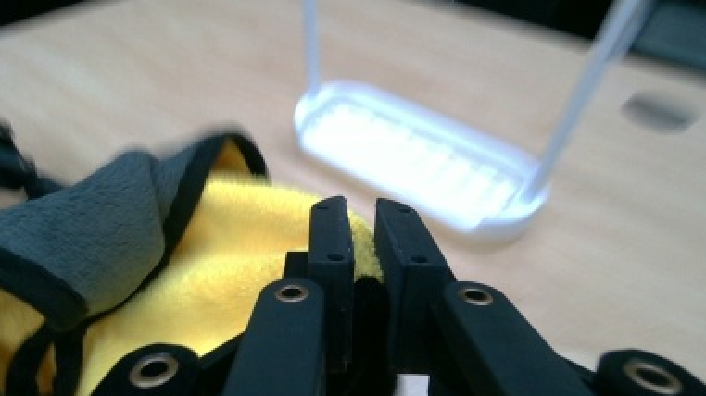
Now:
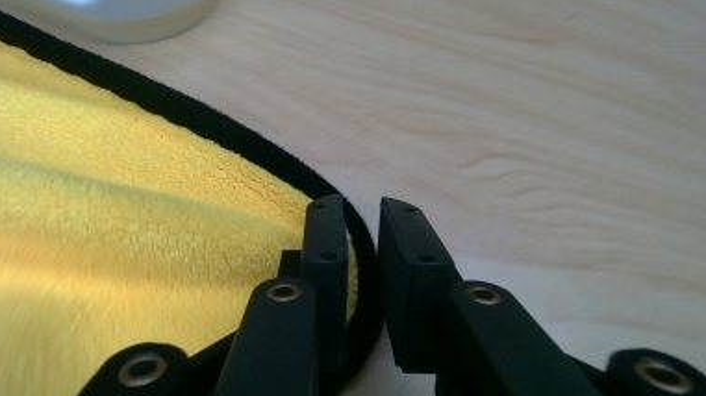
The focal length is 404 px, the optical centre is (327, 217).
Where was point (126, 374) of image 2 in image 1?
on the gripper
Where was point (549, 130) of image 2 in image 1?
out of view
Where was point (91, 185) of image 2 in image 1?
hidden
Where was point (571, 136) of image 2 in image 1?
out of view
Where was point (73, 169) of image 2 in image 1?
hidden
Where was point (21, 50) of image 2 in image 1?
hidden
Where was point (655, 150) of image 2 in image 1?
out of view
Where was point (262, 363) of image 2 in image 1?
on the gripper
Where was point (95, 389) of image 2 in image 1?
on the gripper
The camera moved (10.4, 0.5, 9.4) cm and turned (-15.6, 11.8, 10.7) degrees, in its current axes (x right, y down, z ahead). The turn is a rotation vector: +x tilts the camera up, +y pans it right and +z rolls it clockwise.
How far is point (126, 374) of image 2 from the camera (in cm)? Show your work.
Match in image 1: it moves with the camera, so can't triangulate
Depth ~ 5.5 cm
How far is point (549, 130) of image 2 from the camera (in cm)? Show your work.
Match in image 1: out of view, so can't triangulate
Depth ~ 14.2 cm
